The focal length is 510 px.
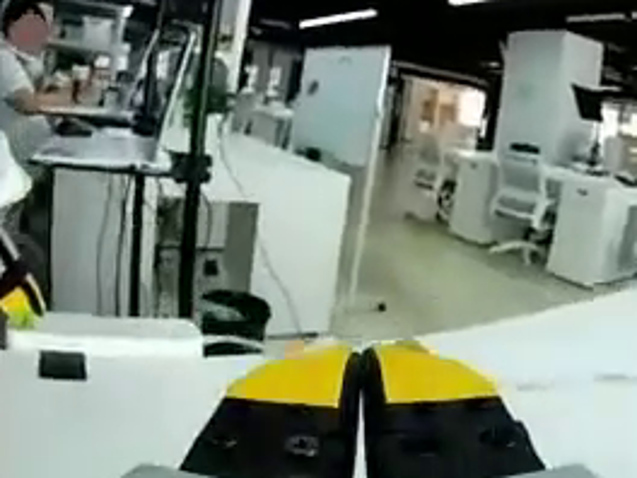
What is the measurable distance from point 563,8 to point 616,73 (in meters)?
1.115

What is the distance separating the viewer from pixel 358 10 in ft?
14.830

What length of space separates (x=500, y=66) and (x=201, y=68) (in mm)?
4434

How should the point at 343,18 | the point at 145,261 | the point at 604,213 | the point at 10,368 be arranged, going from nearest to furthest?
the point at 10,368 → the point at 145,261 → the point at 604,213 → the point at 343,18

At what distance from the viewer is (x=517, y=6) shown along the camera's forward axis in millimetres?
4422

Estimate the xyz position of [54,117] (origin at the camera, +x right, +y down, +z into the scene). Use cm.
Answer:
(-70.0, -28.1, 118.4)

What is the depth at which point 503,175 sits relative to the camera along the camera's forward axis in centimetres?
387.7

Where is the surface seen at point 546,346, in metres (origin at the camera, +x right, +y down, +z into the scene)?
(0.319, 0.169, 0.674)

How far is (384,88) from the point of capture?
2.304m

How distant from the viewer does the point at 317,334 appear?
2.314 m

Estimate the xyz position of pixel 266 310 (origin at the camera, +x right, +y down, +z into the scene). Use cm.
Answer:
(-19.1, 26.7, 187.2)

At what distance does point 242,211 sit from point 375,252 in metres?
1.933

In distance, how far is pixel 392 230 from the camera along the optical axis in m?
4.424

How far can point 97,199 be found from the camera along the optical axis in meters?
1.748

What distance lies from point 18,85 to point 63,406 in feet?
6.649

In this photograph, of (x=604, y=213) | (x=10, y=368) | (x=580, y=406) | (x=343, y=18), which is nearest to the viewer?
(x=10, y=368)

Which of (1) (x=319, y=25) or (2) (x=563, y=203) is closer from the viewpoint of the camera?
(2) (x=563, y=203)

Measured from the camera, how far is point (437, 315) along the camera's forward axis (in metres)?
2.701

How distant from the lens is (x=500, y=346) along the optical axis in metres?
0.673

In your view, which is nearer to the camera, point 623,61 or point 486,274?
point 486,274

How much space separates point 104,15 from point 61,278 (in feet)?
10.917

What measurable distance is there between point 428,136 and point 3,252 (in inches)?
182.40

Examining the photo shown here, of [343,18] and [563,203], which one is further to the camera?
[343,18]
